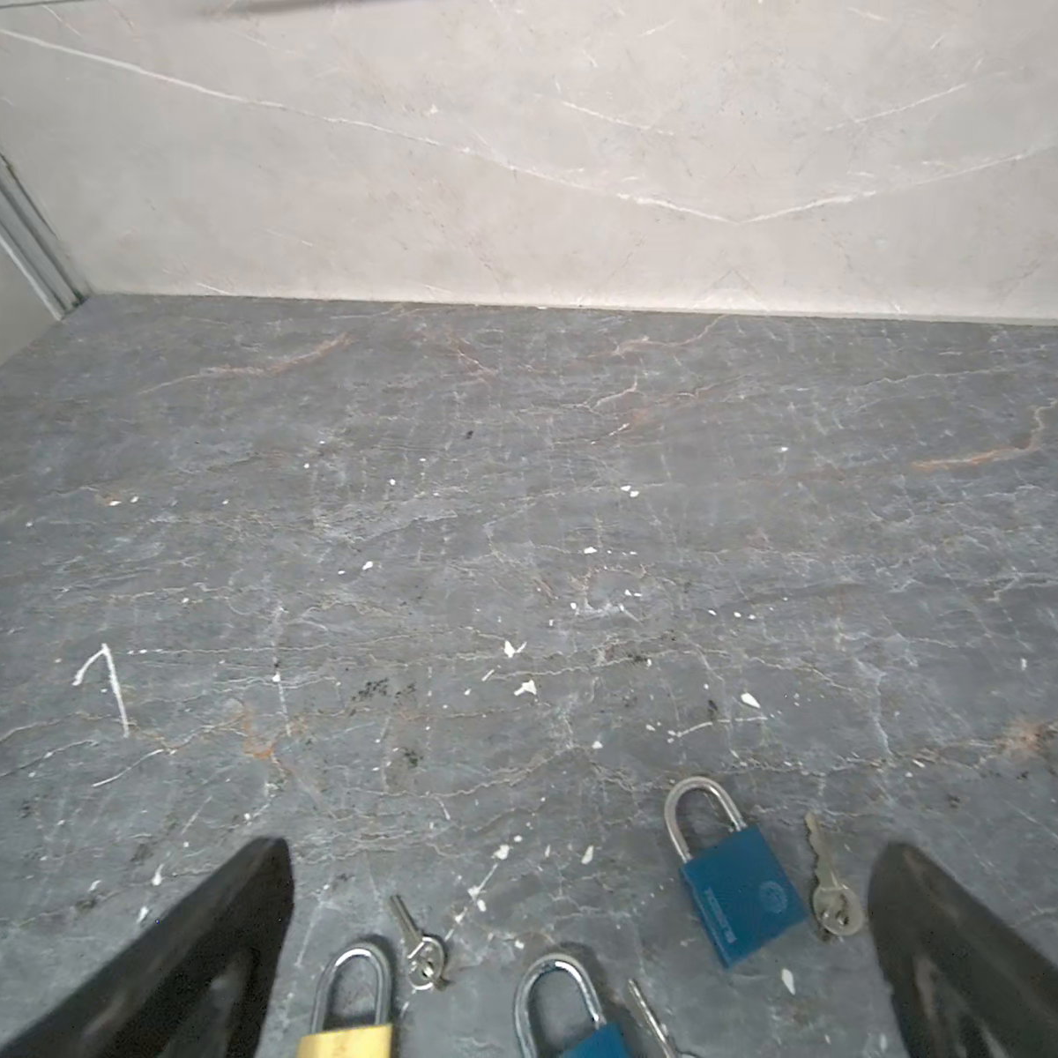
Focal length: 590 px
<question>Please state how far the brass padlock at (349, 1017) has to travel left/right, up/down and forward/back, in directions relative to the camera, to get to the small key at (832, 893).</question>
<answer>188 mm right, then 38 mm up, then 10 mm forward.</answer>
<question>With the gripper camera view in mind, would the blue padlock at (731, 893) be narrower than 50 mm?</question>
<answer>Yes.</answer>
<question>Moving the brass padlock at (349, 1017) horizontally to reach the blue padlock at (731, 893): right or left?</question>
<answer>Right.</answer>
